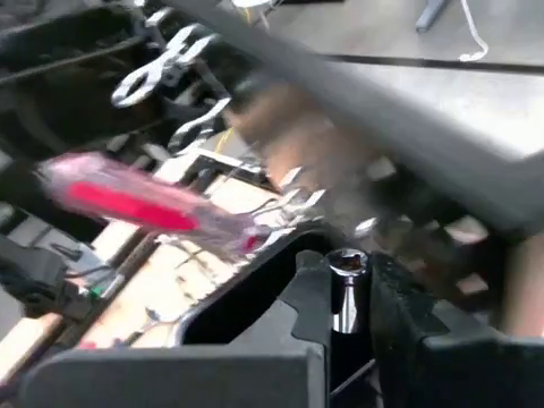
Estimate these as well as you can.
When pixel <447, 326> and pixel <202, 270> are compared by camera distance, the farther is pixel <202, 270>.
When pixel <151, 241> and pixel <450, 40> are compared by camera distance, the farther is pixel <450, 40>.
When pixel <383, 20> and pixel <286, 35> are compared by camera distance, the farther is pixel <286, 35>.
